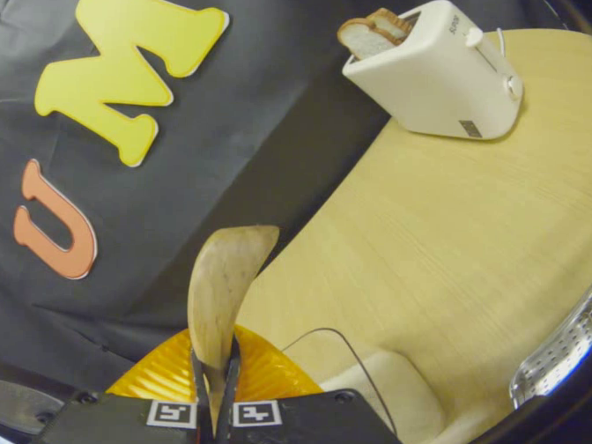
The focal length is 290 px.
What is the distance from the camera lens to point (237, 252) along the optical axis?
0.343ft

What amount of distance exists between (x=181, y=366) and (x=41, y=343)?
3.468ft

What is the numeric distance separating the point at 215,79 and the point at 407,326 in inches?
18.46

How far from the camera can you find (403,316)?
0.295 meters

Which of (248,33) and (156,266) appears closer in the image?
(248,33)

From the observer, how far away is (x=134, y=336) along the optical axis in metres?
0.743

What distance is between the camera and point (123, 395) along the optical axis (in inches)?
2.43

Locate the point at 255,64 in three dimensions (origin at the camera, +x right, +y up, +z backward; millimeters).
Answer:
(-46, 280, -393)

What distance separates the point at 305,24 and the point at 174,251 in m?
0.557

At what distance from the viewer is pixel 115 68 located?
356 mm

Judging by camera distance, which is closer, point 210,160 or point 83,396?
point 83,396

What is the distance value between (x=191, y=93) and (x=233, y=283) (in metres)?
0.427

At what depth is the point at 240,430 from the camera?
0.191ft

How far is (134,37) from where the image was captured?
33.0cm

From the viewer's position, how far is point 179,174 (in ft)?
1.583

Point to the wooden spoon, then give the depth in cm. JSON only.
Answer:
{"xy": [219, 291], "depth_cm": 10.0}

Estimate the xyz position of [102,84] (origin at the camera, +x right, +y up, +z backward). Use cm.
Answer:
(-31.6, 28.3, -36.8)

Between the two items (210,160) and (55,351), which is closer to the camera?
(210,160)
